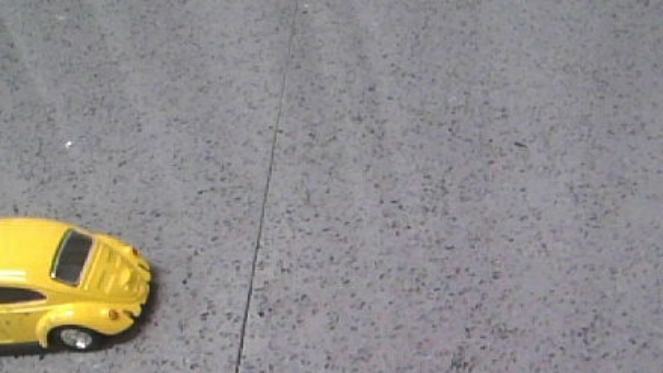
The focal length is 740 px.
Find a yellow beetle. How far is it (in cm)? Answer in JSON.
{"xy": [41, 281], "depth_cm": 27.5}
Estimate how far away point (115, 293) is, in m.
0.288
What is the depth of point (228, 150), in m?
0.377
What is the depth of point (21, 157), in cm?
38.5
